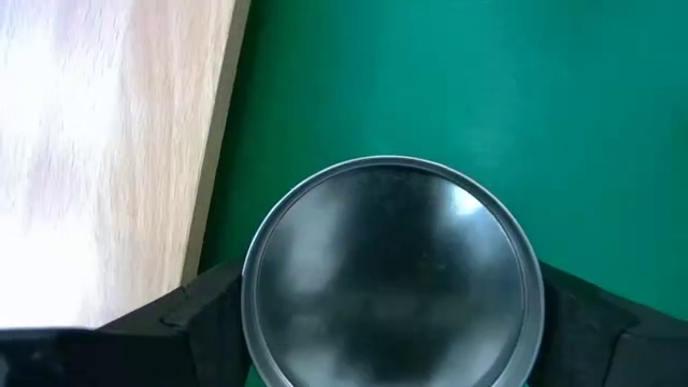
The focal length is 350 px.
Between the point at (396, 86) and the point at (329, 241), which is at greater depth?
The point at (396, 86)

How far does the point at (352, 177) lie from the point of view of this shot?
8.8 centimetres

how far is the point at (667, 17) from the point at (306, 276) in real life
18.2 centimetres

Please compare the point at (667, 17) and the point at (306, 276) and say which is nearer to the camera.
The point at (306, 276)

